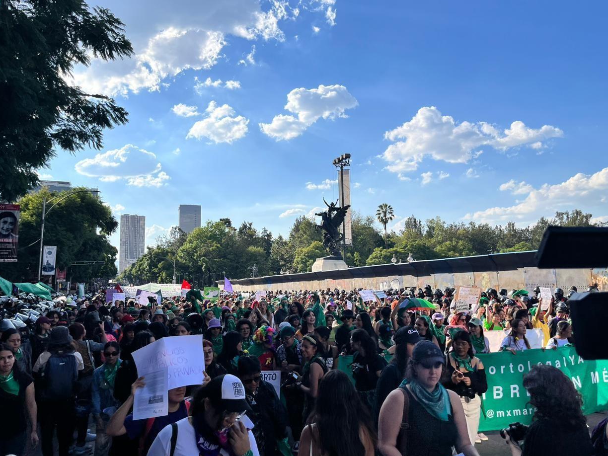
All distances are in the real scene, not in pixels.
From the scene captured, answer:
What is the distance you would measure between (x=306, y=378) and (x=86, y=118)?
1776 centimetres

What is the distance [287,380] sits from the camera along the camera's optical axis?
220 inches

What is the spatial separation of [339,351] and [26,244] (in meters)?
45.8

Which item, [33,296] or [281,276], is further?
[281,276]

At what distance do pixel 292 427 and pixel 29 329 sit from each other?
9.20 m

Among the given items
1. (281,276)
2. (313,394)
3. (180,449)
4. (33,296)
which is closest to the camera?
(180,449)

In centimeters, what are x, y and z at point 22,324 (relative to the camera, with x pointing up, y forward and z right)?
(-224, 1142, -657)

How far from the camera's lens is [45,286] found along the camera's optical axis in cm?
2567

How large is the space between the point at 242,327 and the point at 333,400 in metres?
4.78

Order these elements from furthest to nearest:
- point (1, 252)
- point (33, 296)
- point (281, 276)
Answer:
1. point (281, 276)
2. point (33, 296)
3. point (1, 252)

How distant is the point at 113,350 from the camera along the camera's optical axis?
5.26 meters

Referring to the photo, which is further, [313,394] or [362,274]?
[362,274]

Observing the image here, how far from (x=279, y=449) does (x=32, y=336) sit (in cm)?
615

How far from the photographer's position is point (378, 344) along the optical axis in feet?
24.5

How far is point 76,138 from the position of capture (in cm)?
1900

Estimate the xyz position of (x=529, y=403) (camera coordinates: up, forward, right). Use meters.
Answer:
(-1.10, 3.05, 1.41)

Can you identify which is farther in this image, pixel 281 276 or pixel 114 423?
pixel 281 276

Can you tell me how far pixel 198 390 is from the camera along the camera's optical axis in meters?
2.80

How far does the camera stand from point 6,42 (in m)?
12.4

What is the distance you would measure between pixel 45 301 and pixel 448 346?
87.6 ft

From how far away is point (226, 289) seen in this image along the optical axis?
24872 mm

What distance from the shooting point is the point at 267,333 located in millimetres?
6838

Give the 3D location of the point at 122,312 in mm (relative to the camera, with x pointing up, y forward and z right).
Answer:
(-2400, 13942, -5158)
